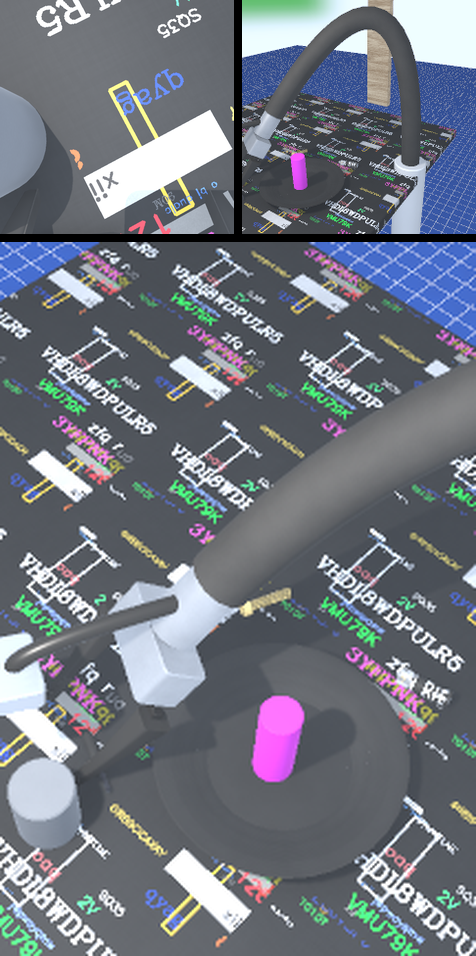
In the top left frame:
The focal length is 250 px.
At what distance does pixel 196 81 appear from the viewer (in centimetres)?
13.4

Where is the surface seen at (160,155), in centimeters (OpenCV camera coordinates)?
(2.2, 1.9, 13.0)

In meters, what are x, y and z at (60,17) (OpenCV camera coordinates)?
(-0.030, -0.054, 0.134)

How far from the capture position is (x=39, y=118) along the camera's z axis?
12.3 centimetres

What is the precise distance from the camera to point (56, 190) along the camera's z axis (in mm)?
126

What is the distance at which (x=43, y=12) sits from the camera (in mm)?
134

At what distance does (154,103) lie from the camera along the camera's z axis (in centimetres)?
13.2

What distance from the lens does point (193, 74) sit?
13.4 centimetres

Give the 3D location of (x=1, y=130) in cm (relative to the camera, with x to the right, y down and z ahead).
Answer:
(-3.4, 0.4, 7.3)

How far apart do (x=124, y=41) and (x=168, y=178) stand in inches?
2.95

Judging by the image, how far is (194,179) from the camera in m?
0.129

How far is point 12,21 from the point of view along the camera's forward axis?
13.3 centimetres

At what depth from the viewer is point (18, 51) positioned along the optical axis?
131mm
